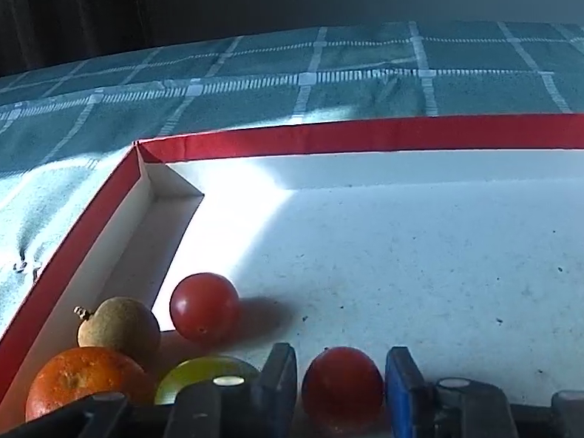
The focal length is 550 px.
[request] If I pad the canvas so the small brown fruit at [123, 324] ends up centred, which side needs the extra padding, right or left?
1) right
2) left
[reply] 2
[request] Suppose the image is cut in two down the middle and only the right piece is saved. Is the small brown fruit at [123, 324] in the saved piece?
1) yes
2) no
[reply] 2
